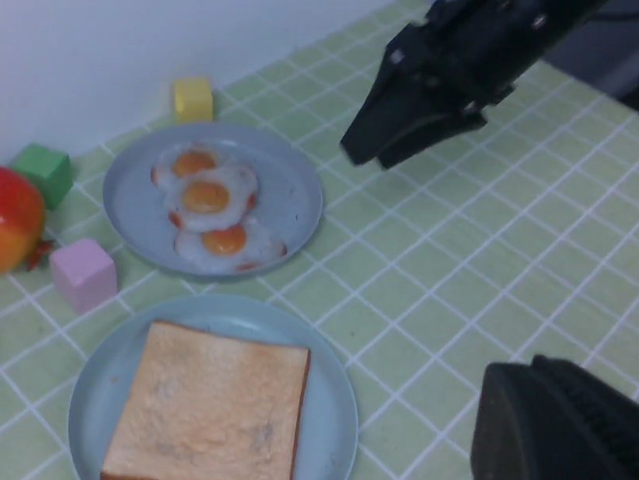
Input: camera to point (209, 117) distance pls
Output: About 26.6 inches
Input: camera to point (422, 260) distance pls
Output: About 24.0 inches
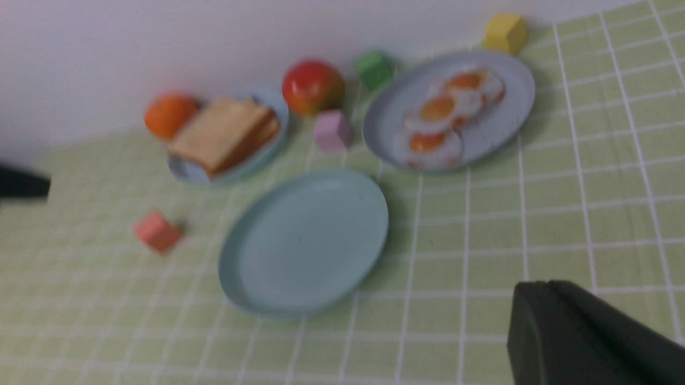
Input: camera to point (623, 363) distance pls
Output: About 3.2 inches
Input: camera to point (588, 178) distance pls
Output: About 16.3 inches
